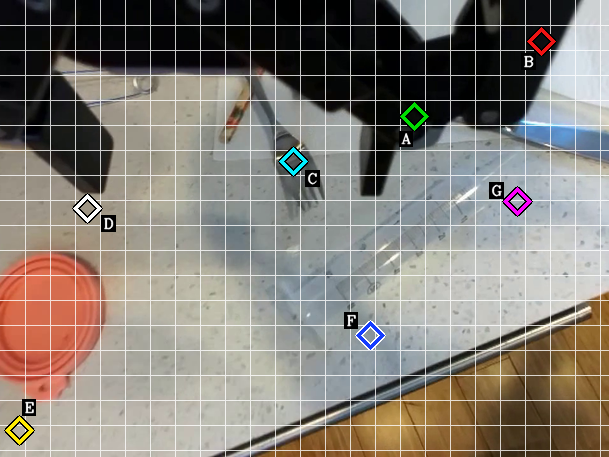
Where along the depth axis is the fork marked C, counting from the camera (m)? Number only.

0.337

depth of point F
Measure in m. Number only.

0.294

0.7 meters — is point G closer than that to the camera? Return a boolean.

True

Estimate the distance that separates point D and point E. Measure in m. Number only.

0.160

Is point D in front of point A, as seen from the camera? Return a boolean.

False

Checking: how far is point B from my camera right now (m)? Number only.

0.083

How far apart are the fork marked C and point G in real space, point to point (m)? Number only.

0.155

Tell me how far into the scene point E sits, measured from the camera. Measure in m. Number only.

0.324

